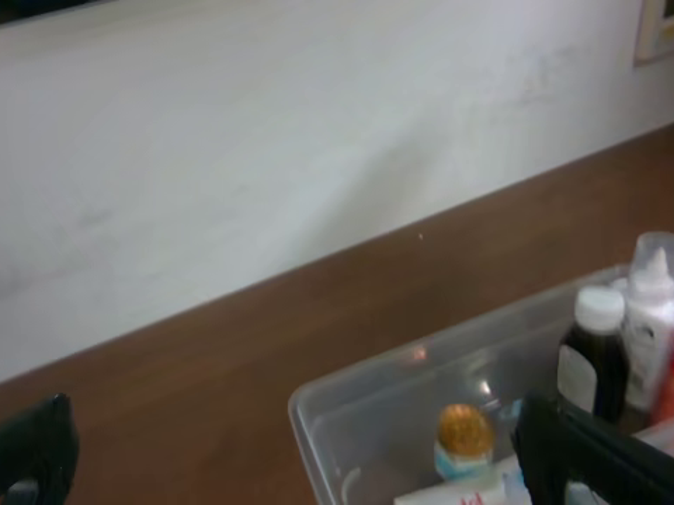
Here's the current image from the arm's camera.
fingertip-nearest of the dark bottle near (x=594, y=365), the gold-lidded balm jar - the gold-lidded balm jar
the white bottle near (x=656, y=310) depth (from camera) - 32.1 centimeters
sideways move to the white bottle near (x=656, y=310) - 25.3 centimeters to the right
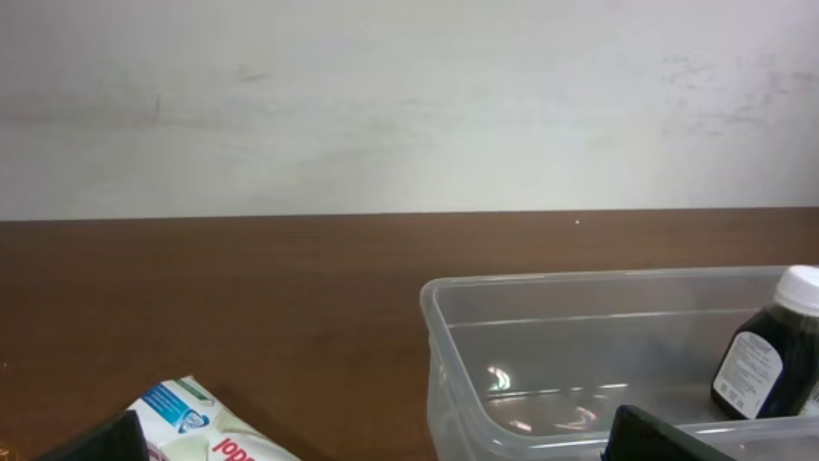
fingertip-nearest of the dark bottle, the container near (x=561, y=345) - the container
